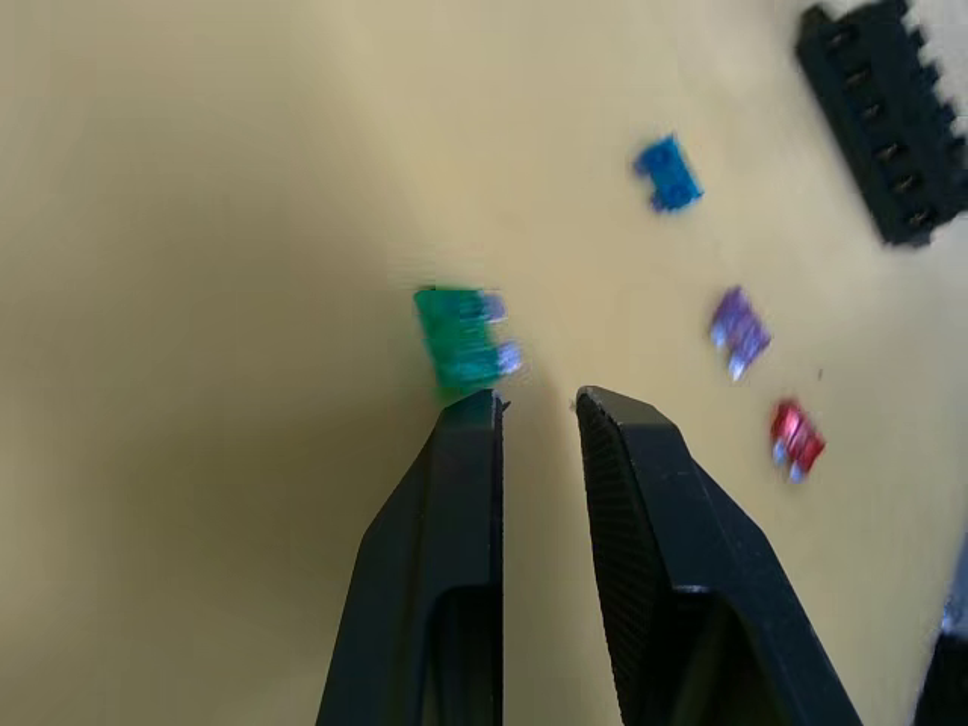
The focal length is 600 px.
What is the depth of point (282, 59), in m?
0.101
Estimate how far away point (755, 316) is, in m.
0.163
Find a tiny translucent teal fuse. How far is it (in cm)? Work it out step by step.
Position in the image: (660, 162)
Edge pixels: (650, 146), (682, 208)
Apparent size = sqrt((682 - 650)^2 + (208 - 146)^2) = 70 px
Actual size ≈ 1.7 cm
Depth = focal length * actual size / apparent size = 600 * 1.7 / 70 = 14.6 cm
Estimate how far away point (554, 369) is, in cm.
11.5
